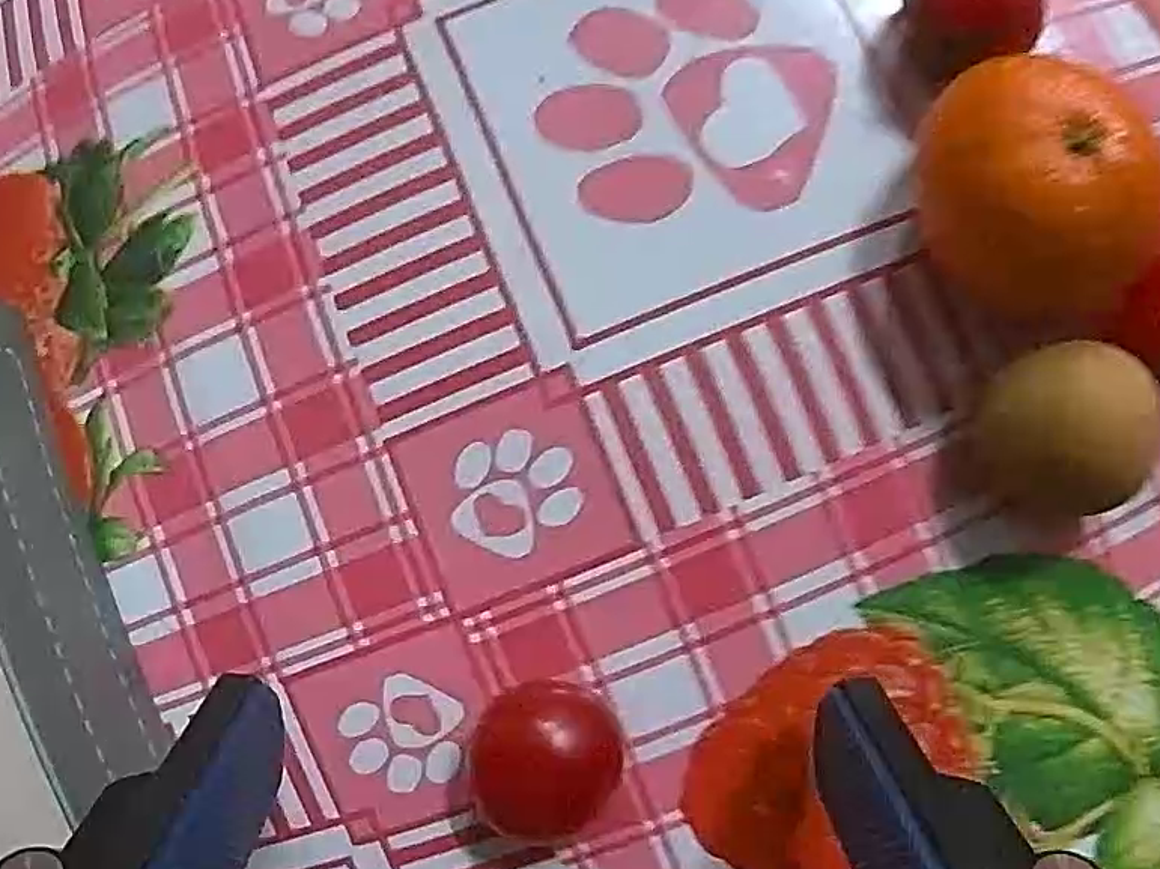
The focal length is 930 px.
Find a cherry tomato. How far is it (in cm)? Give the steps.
Pixel: (543, 759)
Edge pixels: (461, 766), (626, 766)
Apparent span = 626 - 461 = 165 px
Physical span: about 2.3 cm
Distance = focal length * physical span / apparent span = 930 * 2.3 / 165 = 13.0 cm
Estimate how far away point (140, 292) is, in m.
0.146
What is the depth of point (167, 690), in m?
0.141
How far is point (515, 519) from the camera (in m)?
0.138
